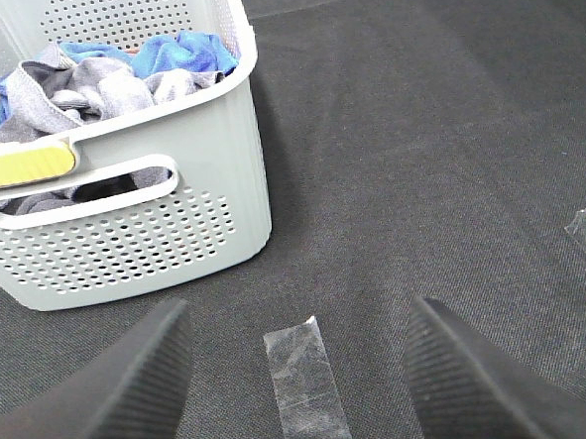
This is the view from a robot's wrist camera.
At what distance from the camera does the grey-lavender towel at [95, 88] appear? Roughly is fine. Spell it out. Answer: Seventeen inches.
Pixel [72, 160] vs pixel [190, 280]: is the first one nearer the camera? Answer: Yes.
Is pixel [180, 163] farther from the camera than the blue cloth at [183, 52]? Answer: No.
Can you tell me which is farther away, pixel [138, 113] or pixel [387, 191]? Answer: Pixel [387, 191].
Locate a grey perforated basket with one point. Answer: [140, 236]
